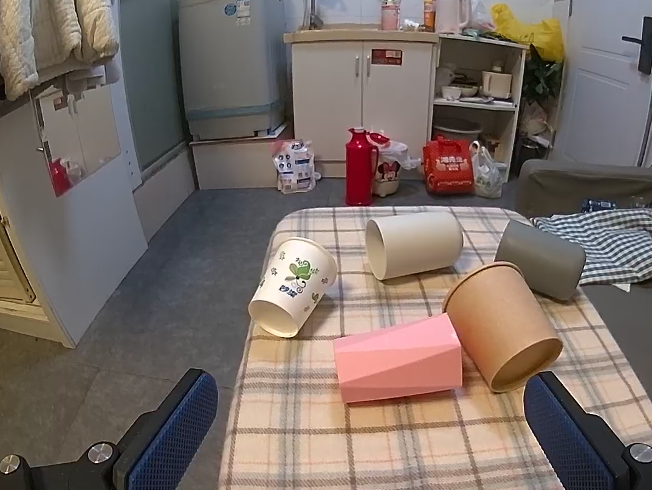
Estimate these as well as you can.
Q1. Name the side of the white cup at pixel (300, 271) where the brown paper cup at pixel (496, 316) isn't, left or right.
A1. left

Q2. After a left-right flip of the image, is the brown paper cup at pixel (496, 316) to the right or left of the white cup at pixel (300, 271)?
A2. left

